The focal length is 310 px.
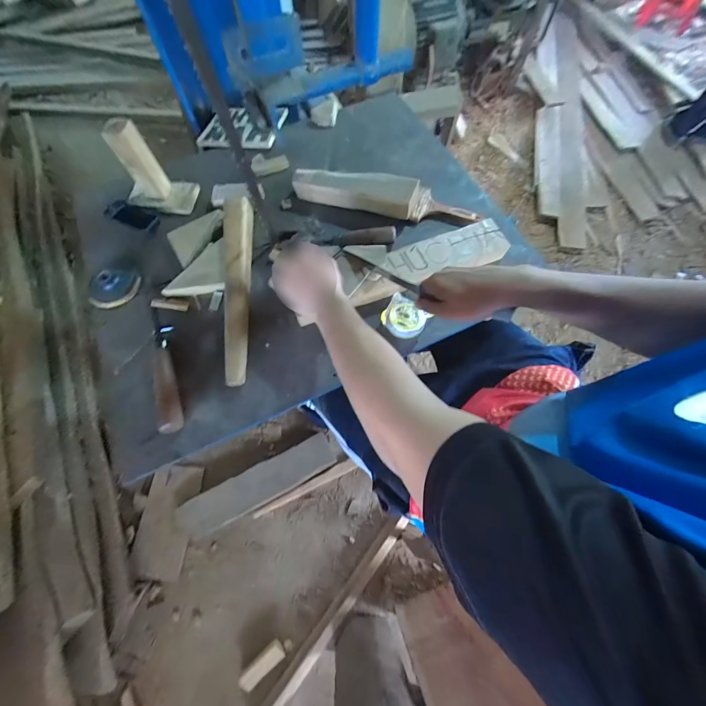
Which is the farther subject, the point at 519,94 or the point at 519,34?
the point at 519,94

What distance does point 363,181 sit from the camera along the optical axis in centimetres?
59.6

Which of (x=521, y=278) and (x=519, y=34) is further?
(x=519, y=34)

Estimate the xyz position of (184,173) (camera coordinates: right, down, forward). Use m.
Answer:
(-0.886, -0.945, 1.630)

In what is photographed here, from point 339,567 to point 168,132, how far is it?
2623mm

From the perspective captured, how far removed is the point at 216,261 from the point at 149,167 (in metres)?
0.234

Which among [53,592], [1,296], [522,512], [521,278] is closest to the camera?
[522,512]

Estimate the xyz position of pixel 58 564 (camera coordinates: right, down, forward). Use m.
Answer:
(-0.847, 0.608, 0.894)

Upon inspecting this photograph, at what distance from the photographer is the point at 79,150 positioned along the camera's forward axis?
65.93 inches

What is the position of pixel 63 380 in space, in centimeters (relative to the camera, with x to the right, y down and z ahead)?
(-103.6, 9.9, 111.2)

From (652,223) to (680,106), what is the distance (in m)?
0.719

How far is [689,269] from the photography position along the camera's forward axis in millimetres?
1428

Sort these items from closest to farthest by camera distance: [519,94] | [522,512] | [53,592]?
1. [522,512]
2. [53,592]
3. [519,94]

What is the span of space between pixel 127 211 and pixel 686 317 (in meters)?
0.873

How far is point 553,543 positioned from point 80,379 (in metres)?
1.486

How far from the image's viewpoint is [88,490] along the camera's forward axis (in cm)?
102.3

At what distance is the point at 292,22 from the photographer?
29.32 inches

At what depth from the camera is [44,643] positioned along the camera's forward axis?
80.5cm

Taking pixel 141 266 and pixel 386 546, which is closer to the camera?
pixel 141 266

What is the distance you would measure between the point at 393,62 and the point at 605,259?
1550 mm

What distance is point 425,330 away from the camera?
534 mm

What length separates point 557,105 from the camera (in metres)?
1.661

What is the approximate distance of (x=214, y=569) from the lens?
3.292 ft
